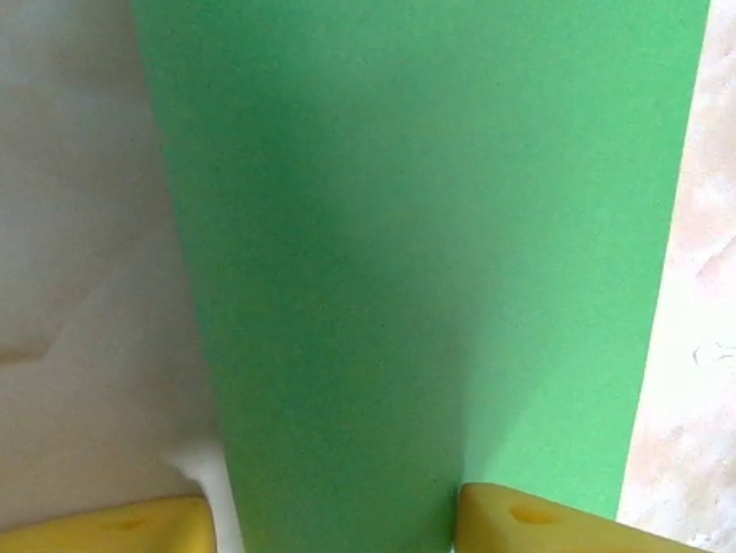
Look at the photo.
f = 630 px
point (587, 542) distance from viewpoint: 7.4 cm.
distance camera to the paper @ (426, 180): 7.3 cm.
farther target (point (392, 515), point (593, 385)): Point (593, 385).
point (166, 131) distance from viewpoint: 6.2 cm.
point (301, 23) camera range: 5.9 cm.
